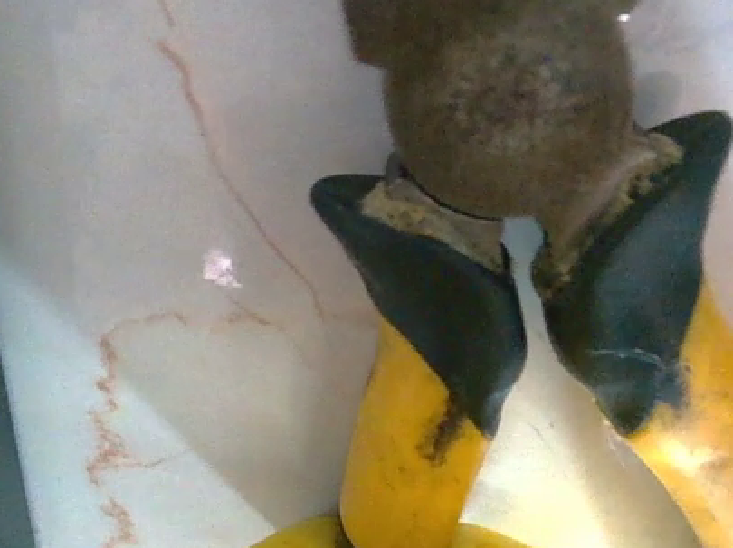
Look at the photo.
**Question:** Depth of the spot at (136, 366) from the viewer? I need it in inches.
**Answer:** 3.1 in

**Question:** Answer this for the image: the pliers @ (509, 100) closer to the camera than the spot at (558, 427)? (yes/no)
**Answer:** yes

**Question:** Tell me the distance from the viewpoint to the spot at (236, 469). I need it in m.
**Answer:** 0.085 m

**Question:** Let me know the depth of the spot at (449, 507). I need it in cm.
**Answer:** 7.1 cm

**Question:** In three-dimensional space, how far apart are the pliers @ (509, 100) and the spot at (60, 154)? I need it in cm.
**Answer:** 4.3 cm

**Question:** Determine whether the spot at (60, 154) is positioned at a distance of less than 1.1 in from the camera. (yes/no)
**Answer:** no

